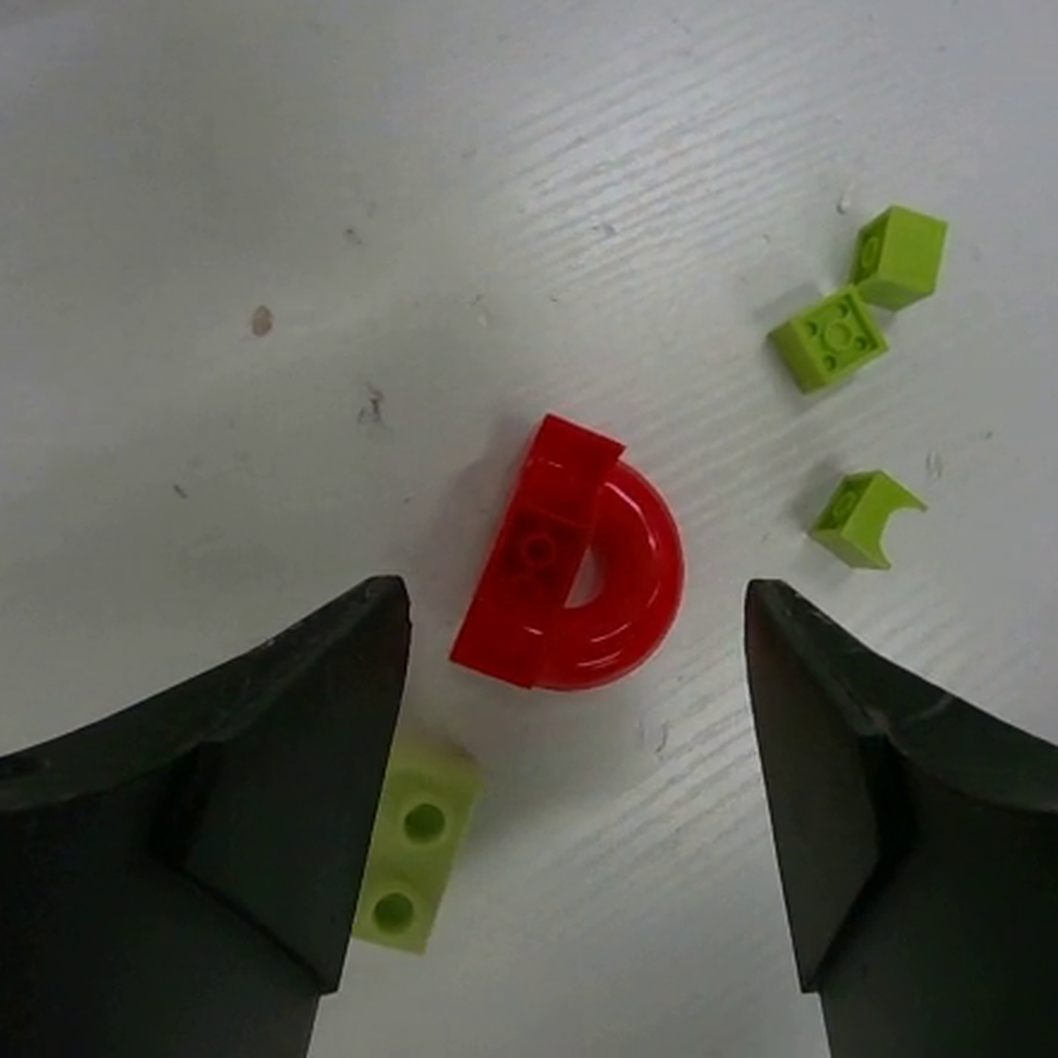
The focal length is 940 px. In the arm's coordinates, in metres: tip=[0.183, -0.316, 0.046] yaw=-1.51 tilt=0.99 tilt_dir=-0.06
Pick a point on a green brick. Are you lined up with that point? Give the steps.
Green brick: at (850, 525)
Where the gripper would land if it went straight down: (572, 597)
Error right in the picture ≈ 0.056 m
Error up in the picture ≈ 0.014 m
Picture right, in the arm's axes = (cos(yaw), sin(yaw)) = (cos(-1.51), sin(-1.51)) = (0.061, -0.998)
Picture up, in the arm's axes = (-sin(yaw), cos(yaw)) = (0.998, 0.061)
Move = error right × picture right + error up × picture up = 0.056 × (0.061, -0.998) + 0.014 × (0.998, 0.061) = (0.017, -0.055) m
New position = tip + move = (0.183, -0.316) + (0.017, -0.055) = (0.200, -0.371) m
Distance to move = √(0.017² + (-0.055)²) = 0.058 m
Lined up (within 0.02 m)? 0.058 ≥ 0.02, so no
